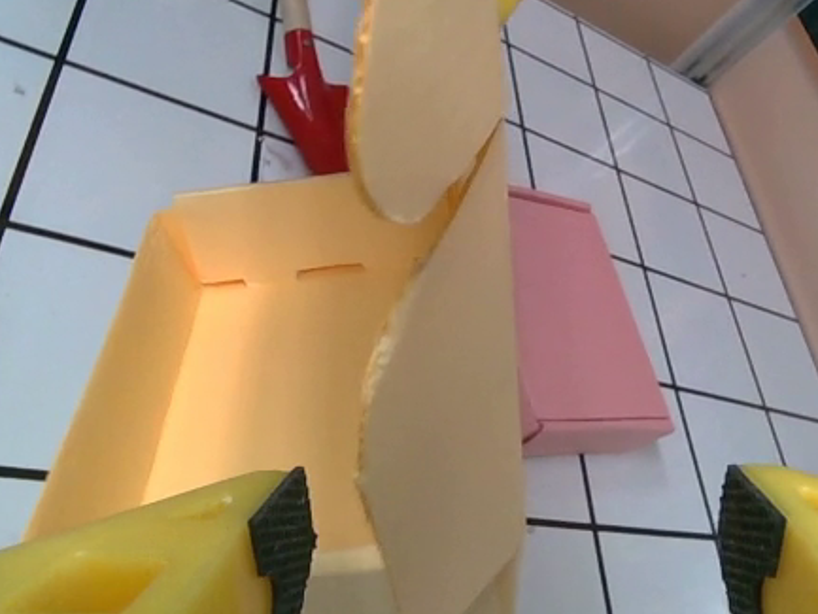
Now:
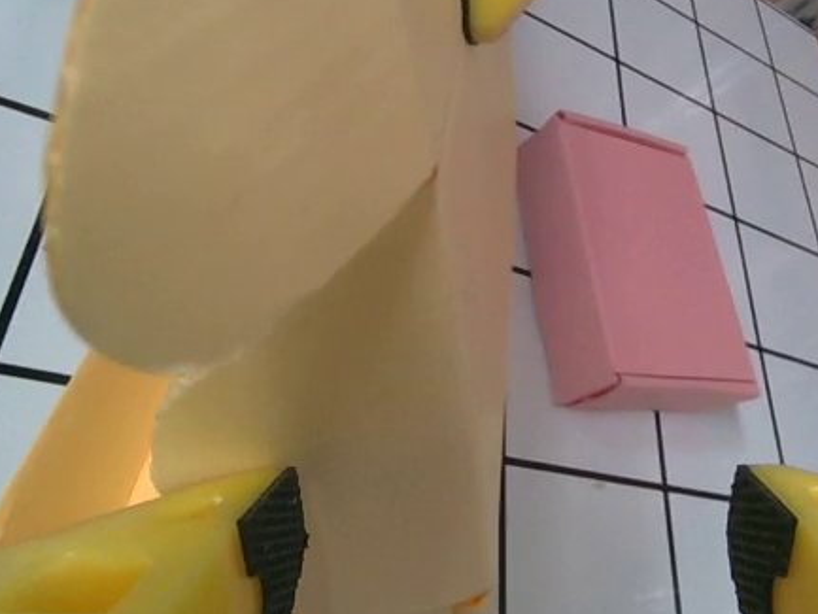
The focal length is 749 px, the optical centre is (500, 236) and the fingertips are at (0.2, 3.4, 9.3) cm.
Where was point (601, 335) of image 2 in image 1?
[524, 385]
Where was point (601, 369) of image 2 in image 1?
[528, 416]
